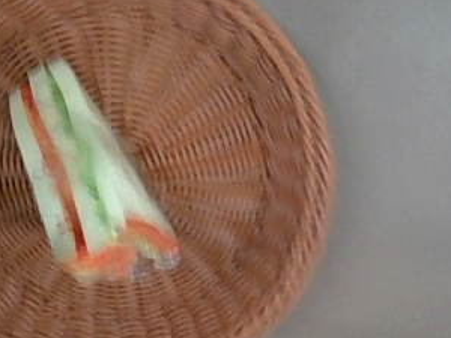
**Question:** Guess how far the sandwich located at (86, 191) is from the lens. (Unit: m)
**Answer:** roughly 0.315 meters

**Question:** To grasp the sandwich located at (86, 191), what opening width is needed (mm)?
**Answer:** roughly 60 millimeters

